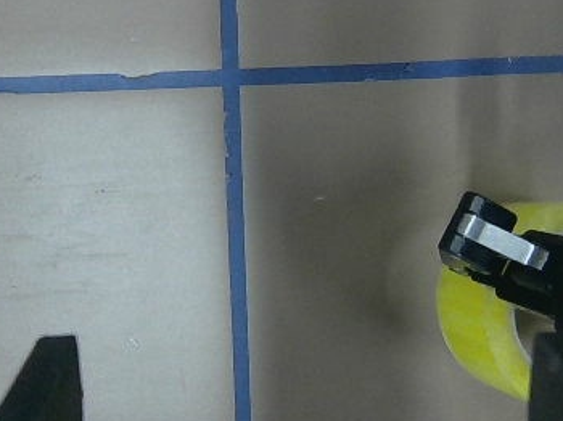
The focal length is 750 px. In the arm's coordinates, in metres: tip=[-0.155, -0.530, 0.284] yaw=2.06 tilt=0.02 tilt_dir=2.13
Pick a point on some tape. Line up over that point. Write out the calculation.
Tape: at (478, 320)
Where the gripper would land: (268, 136)
Error right in the picture: about 0.106 m
Error up in the picture: about -0.089 m
Picture right, in the arm's axes = (cos(yaw), sin(yaw)) = (cos(2.06), sin(2.06)) = (-0.470, 0.883)
Picture up, in the arm's axes = (-sin(yaw), cos(yaw)) = (-0.883, -0.470)
Move = error right * picture right + error up * picture up = 0.106 * (-0.470, 0.883) + (-0.089) * (-0.883, -0.470) = (0.029, 0.135) m
Target = tip + move = (-0.155, -0.530) + (0.029, 0.135) = (-0.126, -0.395) m
Length of the move = sqrt(0.029^2 + 0.135^2) = 0.138 m
Lined up before the move (within 0.02 m)? 0.138 >= 0.02, so no
